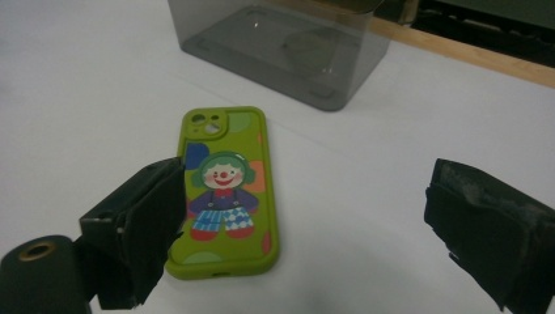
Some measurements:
Question: I'd like the distance from the camera to the phone case at (225, 190). In m, please. No need to be exact.
Answer: The estimated depth of the phone case at (225, 190) from the camera is 0.21 m.

Question: Can you estimate how far the phone case at (225, 190) is from the surface at (147, 143)? In m, please. No need to be exact.
Answer: Straight-line distance, the surface at (147, 143) to the phone case at (225, 190): 0.10 m.

Question: I'm checking: the surface at (147, 143) further than 0.56 m from the camera?
Answer: no

Question: What's the camera's distance to the surface at (185, 245)? In m, please. No need to be exact.
Answer: The estimated depth of the surface at (185, 245) from the camera is 0.18 m.

Question: whats closer to the camera the surface at (456, 237) or the surface at (295, 138)
Answer: Looking at the surface at (456, 237) and the surface at (295, 138), the camera sits closer to the surface at (456, 237).

Question: What's the camera's distance to the surface at (63, 166)? In m, please. No need to be exact.
Answer: The distance between the camera and the surface at (63, 166) comes out to 0.23 m.

Question: Tell me how far into the scene the surface at (237, 174) sits, measured from the camera. In m, please. No need to be exact.
Answer: From the lens, the surface at (237, 174) is about 0.22 m away.

Question: Report the depth value at the surface at (109, 106). In m, please. No need to be exact.
Answer: From the viewpoint of this photo, the surface at (109, 106) is 0.28 m away.

